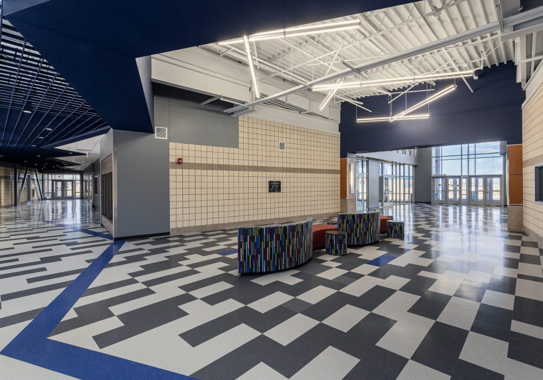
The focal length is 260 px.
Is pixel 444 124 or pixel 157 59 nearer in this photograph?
pixel 157 59

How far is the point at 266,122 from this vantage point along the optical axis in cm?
1003

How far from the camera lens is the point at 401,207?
17188 millimetres

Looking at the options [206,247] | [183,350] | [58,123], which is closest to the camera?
[183,350]

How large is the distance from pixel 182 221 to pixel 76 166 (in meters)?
24.1

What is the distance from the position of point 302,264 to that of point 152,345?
291cm

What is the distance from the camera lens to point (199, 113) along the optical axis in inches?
325

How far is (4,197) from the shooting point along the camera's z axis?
1861cm

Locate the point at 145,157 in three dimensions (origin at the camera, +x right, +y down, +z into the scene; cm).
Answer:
(-348, -91, 730)

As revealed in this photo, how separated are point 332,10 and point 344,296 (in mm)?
3179

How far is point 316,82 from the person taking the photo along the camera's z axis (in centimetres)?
622

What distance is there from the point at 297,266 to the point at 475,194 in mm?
20127

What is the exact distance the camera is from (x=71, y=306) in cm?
313

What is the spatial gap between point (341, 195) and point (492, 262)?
8.06 meters

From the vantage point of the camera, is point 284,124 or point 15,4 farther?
point 284,124

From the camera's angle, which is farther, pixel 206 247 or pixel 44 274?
pixel 206 247

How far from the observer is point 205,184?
27.6 feet

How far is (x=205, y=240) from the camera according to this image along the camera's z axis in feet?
22.7

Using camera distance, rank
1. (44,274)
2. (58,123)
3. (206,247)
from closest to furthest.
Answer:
(44,274)
(206,247)
(58,123)

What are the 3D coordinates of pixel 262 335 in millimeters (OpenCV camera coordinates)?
(-85, 1375, 2508)

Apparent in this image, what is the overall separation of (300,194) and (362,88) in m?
4.84

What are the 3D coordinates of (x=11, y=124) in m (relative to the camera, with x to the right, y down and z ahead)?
(-8.77, -2.20, 8.92)

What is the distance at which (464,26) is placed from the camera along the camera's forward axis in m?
6.38
